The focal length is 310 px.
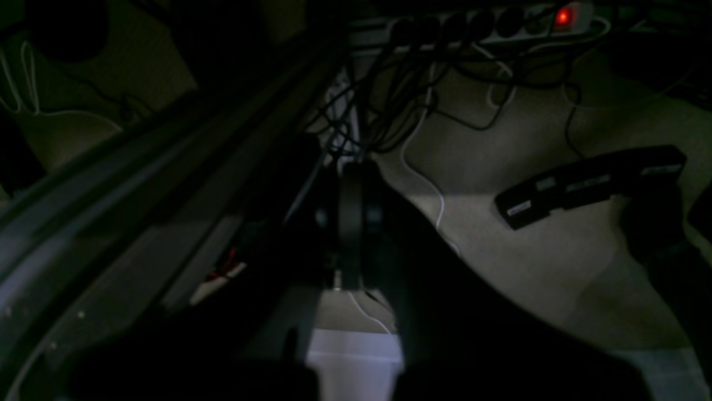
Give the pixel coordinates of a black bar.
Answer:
(589, 183)

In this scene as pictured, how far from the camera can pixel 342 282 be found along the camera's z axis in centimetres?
9.5

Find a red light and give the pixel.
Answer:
[562,16]
